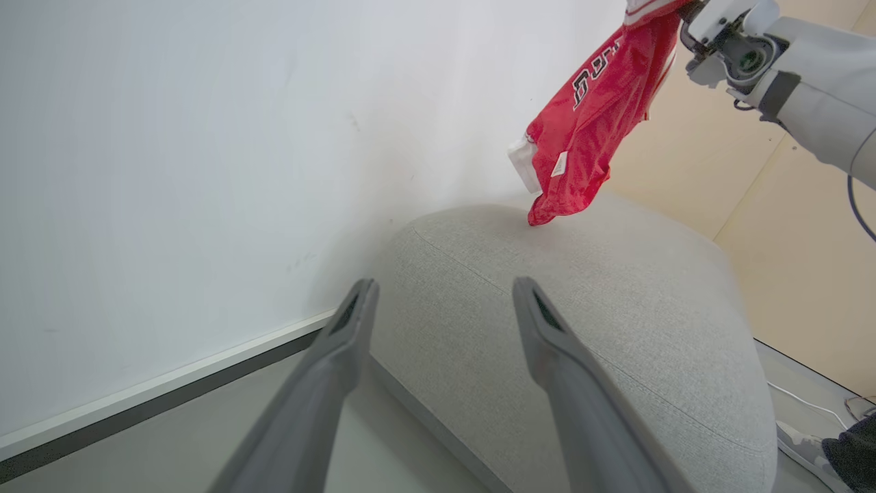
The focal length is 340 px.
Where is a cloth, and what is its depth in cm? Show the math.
Pixel: (579, 129)
Edge pixels: (569, 79), (631, 130)
Span in the image = √((631 - 569)² + (130 - 79)²) = 80 px
True span ≈ 10.7 cm
Distance from the camera = focal length × true span / span in the image = 340 × 10.7 / 80 = 45.5 cm
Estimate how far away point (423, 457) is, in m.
0.542
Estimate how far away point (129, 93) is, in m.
0.289
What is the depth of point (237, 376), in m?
0.559
